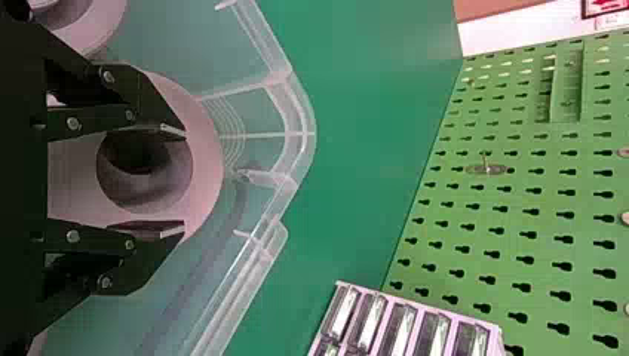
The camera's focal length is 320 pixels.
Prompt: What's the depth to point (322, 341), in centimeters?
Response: The range from the camera to point (322, 341) is 43.7 centimeters.

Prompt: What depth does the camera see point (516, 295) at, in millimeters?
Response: In this image, the depth of point (516, 295) is roughly 504 millimeters.

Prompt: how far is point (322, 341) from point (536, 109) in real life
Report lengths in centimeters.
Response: The straight-line distance between point (536, 109) and point (322, 341) is 69.8 centimeters.

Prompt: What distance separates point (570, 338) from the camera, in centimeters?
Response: The depth of point (570, 338) is 44.1 centimeters.

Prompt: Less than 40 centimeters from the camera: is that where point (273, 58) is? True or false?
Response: True

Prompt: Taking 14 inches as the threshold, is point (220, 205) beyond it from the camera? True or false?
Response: False

